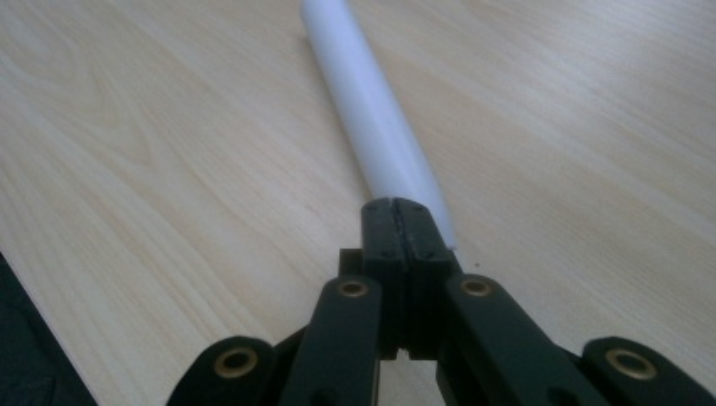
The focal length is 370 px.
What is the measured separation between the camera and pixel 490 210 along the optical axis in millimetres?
155

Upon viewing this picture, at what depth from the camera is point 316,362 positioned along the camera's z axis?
0.05 m

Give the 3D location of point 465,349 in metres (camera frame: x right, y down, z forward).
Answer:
(0.019, 0.025, 0.062)

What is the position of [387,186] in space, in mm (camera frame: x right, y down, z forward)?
(11, -6, 131)

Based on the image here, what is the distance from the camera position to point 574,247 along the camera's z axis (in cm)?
14.7

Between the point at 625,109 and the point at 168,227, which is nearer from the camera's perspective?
the point at 168,227

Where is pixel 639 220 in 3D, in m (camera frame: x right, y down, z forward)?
(0.118, 0.007, 0.152)

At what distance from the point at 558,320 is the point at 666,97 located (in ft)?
0.44

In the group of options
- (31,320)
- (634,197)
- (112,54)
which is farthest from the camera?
(112,54)

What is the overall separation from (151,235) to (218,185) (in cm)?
3.4

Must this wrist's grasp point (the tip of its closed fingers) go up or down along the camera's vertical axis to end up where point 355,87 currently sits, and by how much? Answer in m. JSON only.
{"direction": "up", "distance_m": 0.059}

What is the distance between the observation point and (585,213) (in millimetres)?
154

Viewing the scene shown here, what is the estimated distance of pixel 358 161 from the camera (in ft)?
0.52

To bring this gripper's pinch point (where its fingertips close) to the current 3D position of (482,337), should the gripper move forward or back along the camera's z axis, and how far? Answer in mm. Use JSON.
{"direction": "back", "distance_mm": 54}

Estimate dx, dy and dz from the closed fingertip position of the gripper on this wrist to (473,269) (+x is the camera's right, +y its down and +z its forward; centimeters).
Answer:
(3.7, 1.7, 3.1)

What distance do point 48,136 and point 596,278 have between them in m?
0.25

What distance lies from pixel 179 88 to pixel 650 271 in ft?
0.75

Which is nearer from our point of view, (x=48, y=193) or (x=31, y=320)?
(x=31, y=320)

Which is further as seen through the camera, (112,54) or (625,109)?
(112,54)

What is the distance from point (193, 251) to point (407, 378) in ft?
0.32

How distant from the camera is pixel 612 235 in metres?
0.15

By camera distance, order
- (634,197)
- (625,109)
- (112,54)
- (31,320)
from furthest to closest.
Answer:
1. (112,54)
2. (625,109)
3. (634,197)
4. (31,320)

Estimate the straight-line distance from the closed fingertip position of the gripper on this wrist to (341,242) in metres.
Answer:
0.04

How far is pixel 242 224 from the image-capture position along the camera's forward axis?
0.15 m

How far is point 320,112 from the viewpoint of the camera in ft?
0.59

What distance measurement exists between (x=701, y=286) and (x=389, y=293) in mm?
139

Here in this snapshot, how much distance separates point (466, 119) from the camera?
177mm
